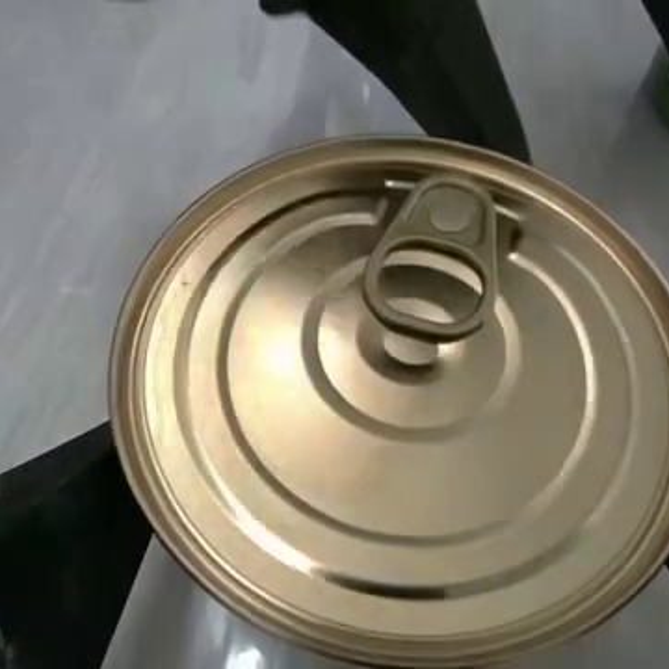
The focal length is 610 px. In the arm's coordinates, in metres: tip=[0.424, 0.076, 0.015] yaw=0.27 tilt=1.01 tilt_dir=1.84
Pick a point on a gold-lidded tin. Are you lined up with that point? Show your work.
Gold-lidded tin: pixel (411, 420)
Where the gripper would land if lowered straight down: (414, 438)
Offset right in the image ≈ -0.002 m
Offset up in the image ≈ -0.009 m (as if seen from straight overhead; perspective puts the point's pixel above the landing spot)
Image right, in the arm's axes = (cos(yaw), sin(yaw)) = (cos(0.27), sin(0.27)) = (0.964, 0.267)
Image up, in the arm's axes = (-sin(yaw), cos(yaw)) = (-0.267, 0.964)
Move = offset right × image right + offset up × image up = -0.002 × (0.964, 0.267) + (-0.009) × (-0.267, 0.964) = (0.000, -0.009) m
Target = tip + move = (0.424, 0.076) + (0.000, -0.009) = (0.424, 0.067) m
Length of the move = √(0.000² + (-0.009)²) = 0.009 m
Lined up (within 0.02 m)? 0.009 < 0.02, so yes
